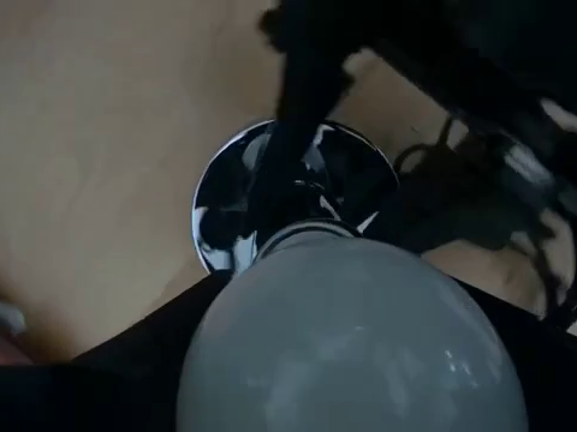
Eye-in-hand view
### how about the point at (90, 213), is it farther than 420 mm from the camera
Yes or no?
no

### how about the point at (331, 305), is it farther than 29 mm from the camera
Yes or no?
yes

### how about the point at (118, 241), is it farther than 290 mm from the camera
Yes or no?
no

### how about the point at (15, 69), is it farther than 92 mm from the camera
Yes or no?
yes

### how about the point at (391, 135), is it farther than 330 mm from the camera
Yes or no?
no

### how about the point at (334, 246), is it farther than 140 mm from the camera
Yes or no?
no

